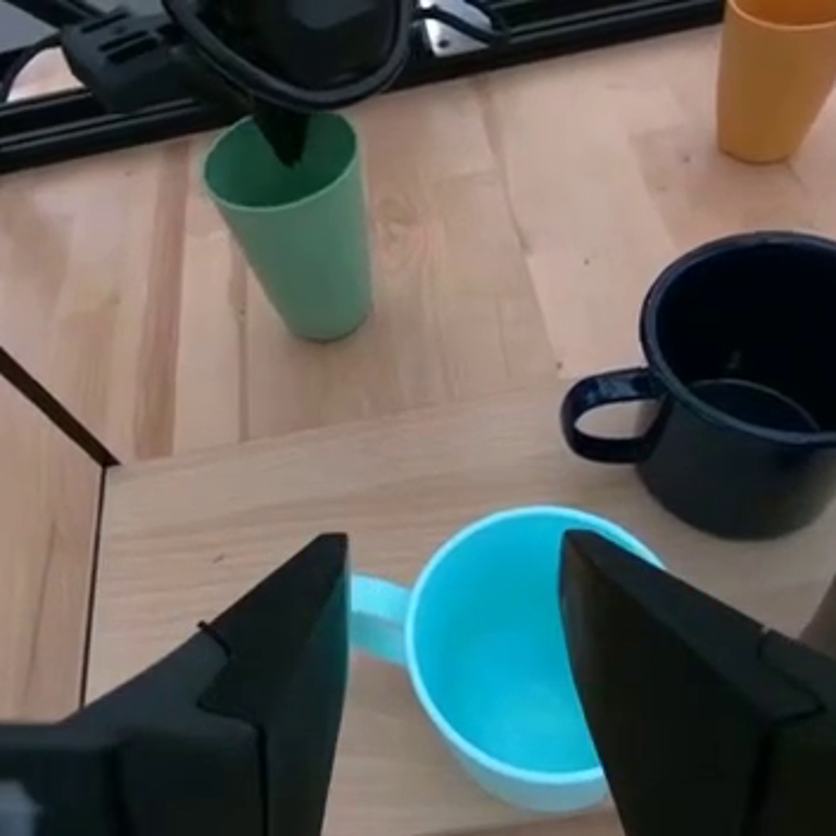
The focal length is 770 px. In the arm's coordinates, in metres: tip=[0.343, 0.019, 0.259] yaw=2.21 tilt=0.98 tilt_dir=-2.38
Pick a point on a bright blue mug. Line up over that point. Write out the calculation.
Bright blue mug: pixel (466, 630)
Where the gripper would land: (504, 763)
Offset right in the picture ~ -0.011 m
Offset up in the picture ~ 0.054 m
Picture right, in the arm's axes = (cos(yaw), sin(yaw)) = (cos(2.21), sin(2.21)) = (-0.597, 0.803)
Picture up, in the arm's axes = (-sin(yaw), cos(yaw)) = (-0.803, -0.597)
Move = offset right * picture right + offset up * picture up = -0.011 * (-0.597, 0.803) + 0.054 * (-0.803, -0.597) = (-0.037, -0.041) m
Target = tip + move = (0.343, 0.019) + (-0.037, -0.041) = (0.306, -0.022) m
Length of the move = sqrt((-0.037)**2 + (-0.041)**2) = 0.055 m
Lined up to begin with (within 0.02 m)? 0.055 >= 0.02, so no
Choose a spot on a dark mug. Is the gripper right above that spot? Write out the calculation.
Dark mug: pixel (789, 331)
Where the gripper would land: (504, 763)
Offset right in the picture ~ 0.138 m
Offset up in the picture ~ 0.179 m
Picture right, in the arm's axes = (cos(yaw), sin(yaw)) = (cos(2.21), sin(2.21)) = (-0.597, 0.803)
Picture up, in the arm's axes = (-sin(yaw), cos(yaw)) = (-0.803, -0.597)
Move = offset right * picture right + offset up * picture up = 0.138 * (-0.597, 0.803) + 0.179 * (-0.803, -0.597) = (-0.226, 0.004) m
Target = tip + move = (0.343, 0.019) + (-0.226, 0.004) = (0.117, 0.023) m
Length of the move = sqrt((-0.226)**2 + 0.004**2) = 0.226 m
Lined up (within 0.02 m)? 0.226 >= 0.02, so no
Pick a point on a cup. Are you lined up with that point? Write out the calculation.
Cup: pixel (319, 300)
Where the gripper would land: (504, 763)
Offset right in the picture ~ -0.086 m
Offset up in the picture ~ 0.275 m
Picture right, in the arm's axes = (cos(yaw), sin(yaw)) = (cos(2.21), sin(2.21)) = (-0.597, 0.803)
Picture up, in the arm's axes = (-sin(yaw), cos(yaw)) = (-0.803, -0.597)
Move = offset right * picture right + offset up * picture up = -0.086 * (-0.597, 0.803) + 0.275 * (-0.803, -0.597) = (-0.169, -0.233) m
Target = tip + move = (0.343, 0.019) + (-0.169, -0.233) = (0.174, -0.214) m
Length of the move = sqrt((-0.169)**2 + (-0.233)**2) = 0.288 m
Lined up (within 0.02 m)? 0.288 >= 0.02, so no
